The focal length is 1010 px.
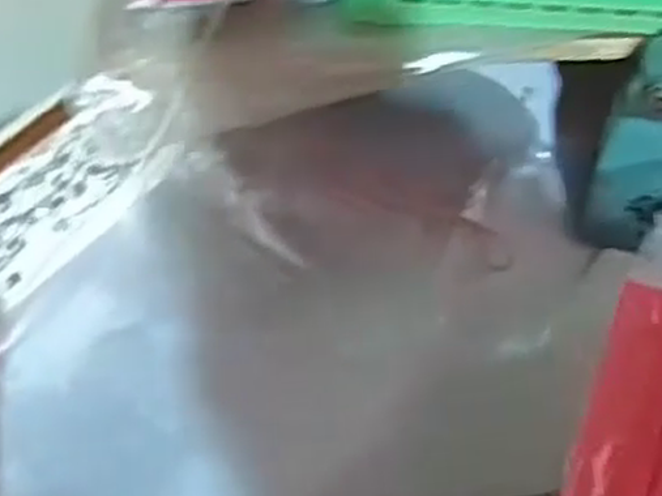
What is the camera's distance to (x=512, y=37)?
528mm

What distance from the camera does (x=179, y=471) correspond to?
519 millimetres

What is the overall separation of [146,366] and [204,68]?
0.528 feet

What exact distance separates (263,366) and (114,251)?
119 mm

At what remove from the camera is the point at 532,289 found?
59.9 centimetres

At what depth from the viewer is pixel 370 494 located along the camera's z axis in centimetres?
50.6

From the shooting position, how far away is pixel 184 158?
617 millimetres

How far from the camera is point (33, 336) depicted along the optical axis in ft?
1.825

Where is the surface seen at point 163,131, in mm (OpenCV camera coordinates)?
(-91, -65, 545)

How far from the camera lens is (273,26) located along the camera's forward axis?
0.539 metres

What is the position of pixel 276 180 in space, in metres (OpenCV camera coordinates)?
(-0.033, -0.042, 0.610)

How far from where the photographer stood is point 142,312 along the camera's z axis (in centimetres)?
56.3

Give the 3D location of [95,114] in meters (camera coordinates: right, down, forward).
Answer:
(-0.127, -0.073, 0.541)

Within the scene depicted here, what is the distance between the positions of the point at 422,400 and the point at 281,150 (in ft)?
0.602

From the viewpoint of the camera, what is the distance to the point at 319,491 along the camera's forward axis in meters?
0.511
